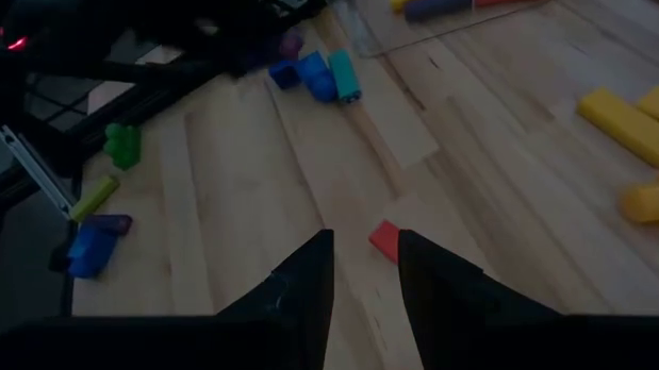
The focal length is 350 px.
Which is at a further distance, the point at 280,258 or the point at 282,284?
the point at 280,258

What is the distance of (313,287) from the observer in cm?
6.9

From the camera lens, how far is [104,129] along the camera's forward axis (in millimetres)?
556

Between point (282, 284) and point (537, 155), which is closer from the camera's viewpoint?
point (282, 284)

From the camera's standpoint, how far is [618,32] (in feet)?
1.035

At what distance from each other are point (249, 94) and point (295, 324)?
1.523 ft

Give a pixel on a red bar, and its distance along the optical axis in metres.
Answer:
(384,239), 0.299 metres

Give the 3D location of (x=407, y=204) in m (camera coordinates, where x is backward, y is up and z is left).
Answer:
(-0.319, -0.018, -0.071)

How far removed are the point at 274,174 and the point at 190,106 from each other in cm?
21.8

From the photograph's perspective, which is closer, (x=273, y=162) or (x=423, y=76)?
(x=423, y=76)

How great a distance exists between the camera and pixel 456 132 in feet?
1.094

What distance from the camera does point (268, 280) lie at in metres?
0.073

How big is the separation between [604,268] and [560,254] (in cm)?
2.7

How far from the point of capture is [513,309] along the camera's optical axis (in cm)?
6.0

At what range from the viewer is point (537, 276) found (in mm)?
254

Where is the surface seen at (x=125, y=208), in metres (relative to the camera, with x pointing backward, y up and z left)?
(-0.472, -0.032, 0.277)

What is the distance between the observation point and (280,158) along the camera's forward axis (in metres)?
0.405

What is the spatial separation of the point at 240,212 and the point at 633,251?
13.78 inches
